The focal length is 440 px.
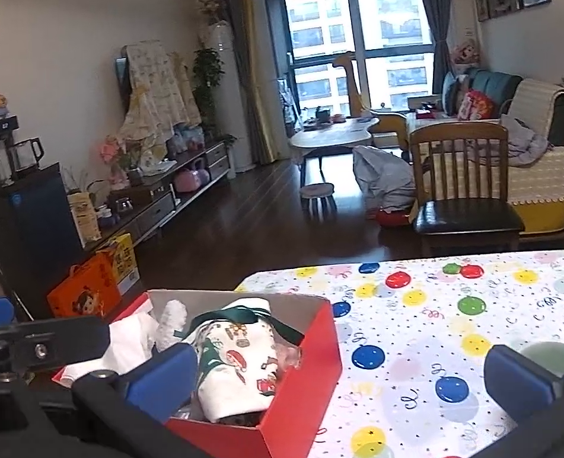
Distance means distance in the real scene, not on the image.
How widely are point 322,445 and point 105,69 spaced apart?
342.6 cm

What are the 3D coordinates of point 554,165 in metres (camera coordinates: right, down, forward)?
(1.232, -0.305, 1.733)

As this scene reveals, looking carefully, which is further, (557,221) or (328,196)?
(328,196)

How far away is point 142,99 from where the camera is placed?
3.409 metres

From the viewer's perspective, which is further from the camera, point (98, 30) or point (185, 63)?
point (185, 63)

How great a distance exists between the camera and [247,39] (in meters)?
4.621

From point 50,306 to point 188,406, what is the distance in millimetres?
2016

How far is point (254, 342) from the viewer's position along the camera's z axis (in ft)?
1.408

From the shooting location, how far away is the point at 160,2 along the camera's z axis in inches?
152.52

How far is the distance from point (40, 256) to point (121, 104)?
1744 mm

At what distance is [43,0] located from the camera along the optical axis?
2.413m

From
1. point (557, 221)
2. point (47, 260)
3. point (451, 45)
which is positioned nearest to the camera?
point (557, 221)

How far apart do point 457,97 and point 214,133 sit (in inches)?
98.19

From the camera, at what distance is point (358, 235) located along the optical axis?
8.979 ft

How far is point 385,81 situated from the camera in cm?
482.9

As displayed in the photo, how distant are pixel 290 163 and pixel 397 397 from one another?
14.843ft

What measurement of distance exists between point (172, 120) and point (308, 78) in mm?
1913

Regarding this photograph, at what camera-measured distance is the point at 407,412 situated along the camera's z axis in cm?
43.3

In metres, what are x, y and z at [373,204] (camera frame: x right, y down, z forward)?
(0.597, -0.162, 2.873)

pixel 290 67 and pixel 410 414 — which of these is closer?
pixel 410 414

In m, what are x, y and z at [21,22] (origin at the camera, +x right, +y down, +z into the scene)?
(-1.700, -1.299, 2.232)

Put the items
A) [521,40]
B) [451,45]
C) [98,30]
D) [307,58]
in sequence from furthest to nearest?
[307,58] > [451,45] > [98,30] > [521,40]

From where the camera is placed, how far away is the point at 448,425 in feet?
1.307
